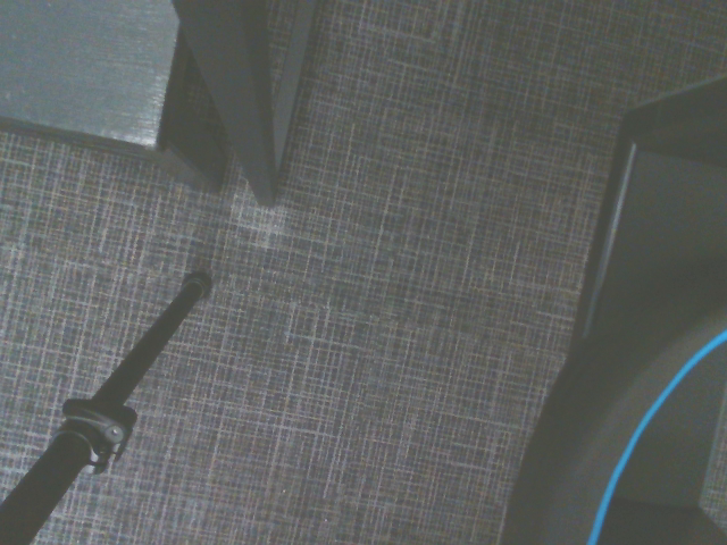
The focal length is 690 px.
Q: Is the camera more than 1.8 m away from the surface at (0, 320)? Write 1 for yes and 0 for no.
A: 0
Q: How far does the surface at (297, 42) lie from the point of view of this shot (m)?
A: 0.780
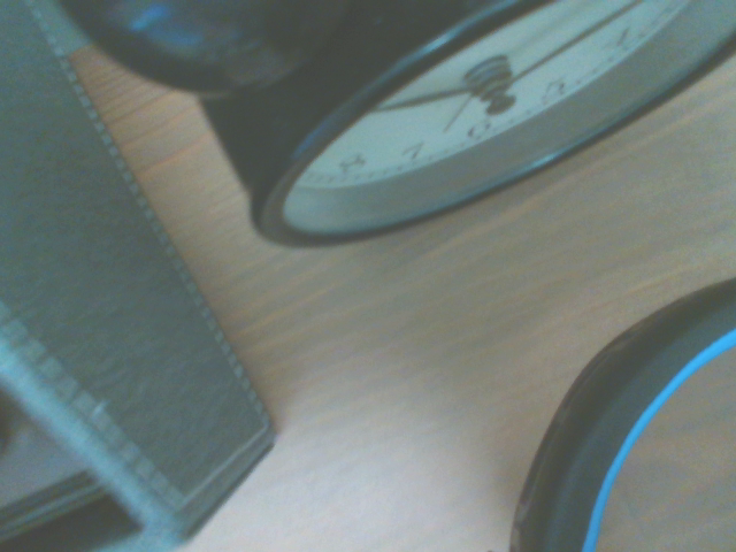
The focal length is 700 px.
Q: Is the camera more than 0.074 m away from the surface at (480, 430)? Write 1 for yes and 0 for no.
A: 1
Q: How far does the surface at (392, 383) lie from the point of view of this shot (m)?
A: 0.175
